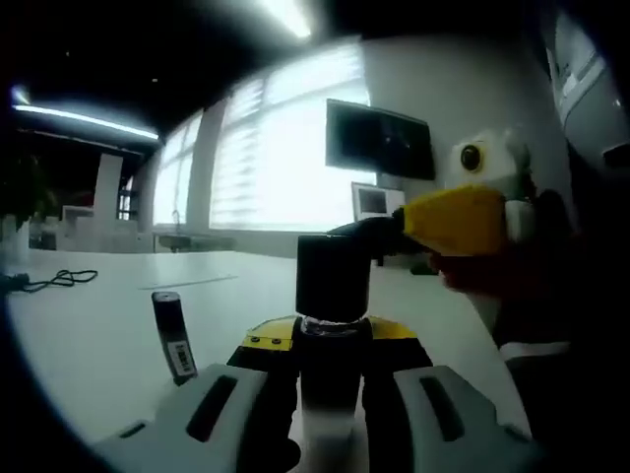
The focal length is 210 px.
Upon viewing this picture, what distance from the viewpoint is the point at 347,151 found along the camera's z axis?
93.7cm

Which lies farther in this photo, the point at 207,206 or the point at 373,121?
the point at 207,206

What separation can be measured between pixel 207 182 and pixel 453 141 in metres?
2.438

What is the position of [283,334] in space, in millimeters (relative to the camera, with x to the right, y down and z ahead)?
(-18, 49, 87)

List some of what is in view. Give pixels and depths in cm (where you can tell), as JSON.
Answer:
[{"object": "cable", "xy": [59, 281]}, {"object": "white counter", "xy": [98, 325]}, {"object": "small dark tube", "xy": [172, 335], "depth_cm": 10.7}]

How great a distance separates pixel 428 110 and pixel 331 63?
1095 millimetres

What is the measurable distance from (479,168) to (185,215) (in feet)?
9.640

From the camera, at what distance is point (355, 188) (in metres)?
0.996

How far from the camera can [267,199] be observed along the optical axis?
1707mm

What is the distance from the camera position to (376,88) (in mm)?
1309

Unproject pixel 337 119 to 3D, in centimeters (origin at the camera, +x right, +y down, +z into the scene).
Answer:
(7.1, -53.7, 92.6)

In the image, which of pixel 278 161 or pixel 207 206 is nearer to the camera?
pixel 278 161

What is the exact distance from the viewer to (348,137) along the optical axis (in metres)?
0.937

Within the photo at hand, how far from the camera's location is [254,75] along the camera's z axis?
6.637 ft

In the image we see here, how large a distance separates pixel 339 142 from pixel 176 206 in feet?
8.831

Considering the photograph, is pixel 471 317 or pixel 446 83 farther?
pixel 446 83

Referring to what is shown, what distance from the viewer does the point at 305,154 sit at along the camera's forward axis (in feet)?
5.150

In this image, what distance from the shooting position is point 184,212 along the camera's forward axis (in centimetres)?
235.0
